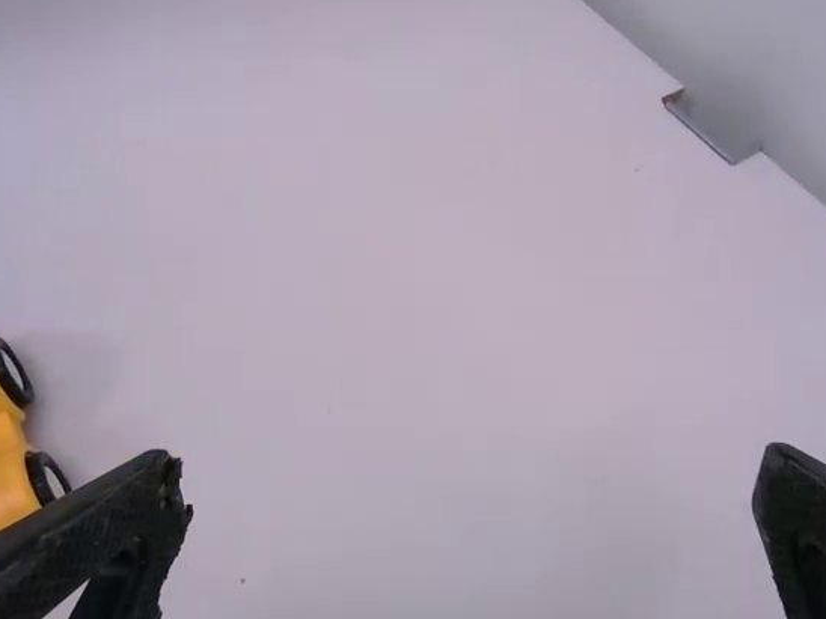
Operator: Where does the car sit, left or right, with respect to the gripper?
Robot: left
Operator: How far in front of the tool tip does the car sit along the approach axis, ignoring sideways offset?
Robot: 55 mm
